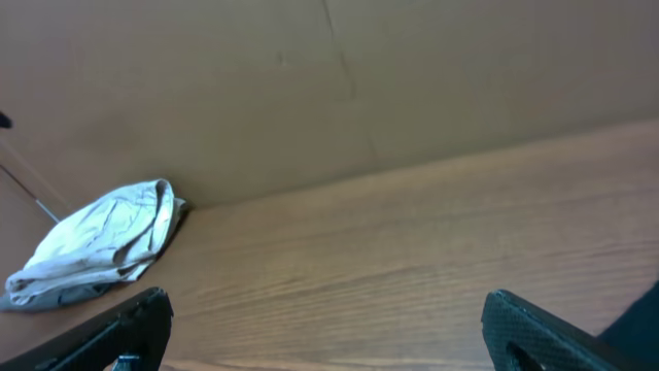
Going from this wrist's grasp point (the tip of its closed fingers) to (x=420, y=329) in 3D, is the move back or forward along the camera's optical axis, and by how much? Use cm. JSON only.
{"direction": "forward", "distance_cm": 24.3}

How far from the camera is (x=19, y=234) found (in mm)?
886

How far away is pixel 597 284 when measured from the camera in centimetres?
31.3

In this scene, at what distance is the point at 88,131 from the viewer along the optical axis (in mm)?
725

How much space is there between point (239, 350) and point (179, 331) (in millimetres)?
117

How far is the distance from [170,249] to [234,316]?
0.970ft

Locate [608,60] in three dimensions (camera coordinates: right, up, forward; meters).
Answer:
(0.416, 0.183, 0.489)

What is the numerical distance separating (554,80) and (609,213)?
0.789ft

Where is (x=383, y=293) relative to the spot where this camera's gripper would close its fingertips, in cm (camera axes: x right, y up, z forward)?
(6.7, -9.3, 29.8)

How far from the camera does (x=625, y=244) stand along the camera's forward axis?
339 mm

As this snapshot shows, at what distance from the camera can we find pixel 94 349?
0.213 ft

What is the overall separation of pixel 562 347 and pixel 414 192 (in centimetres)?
49.7

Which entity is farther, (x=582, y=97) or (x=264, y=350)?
(x=582, y=97)

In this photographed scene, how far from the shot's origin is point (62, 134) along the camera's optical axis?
29.22 inches

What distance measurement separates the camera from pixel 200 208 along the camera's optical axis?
31.22 inches

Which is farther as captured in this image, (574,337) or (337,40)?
(337,40)

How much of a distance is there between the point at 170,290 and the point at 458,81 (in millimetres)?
581

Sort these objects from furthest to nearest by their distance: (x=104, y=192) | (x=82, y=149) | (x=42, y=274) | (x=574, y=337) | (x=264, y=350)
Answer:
(x=104, y=192) → (x=82, y=149) → (x=42, y=274) → (x=264, y=350) → (x=574, y=337)

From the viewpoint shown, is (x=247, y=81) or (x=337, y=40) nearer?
(x=337, y=40)

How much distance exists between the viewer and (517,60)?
509 mm

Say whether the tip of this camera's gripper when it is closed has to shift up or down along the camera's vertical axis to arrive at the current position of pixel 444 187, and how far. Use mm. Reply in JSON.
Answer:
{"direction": "up", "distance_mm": 30}

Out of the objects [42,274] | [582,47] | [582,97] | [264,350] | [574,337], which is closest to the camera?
[574,337]

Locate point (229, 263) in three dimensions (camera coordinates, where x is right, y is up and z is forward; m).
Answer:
(-0.162, -0.131, 0.554)

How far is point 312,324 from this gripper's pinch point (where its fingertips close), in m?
0.321

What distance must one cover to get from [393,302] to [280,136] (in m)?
0.394

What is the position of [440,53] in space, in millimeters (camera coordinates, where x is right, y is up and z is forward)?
(178, 206, 522)

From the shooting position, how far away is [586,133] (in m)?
0.525
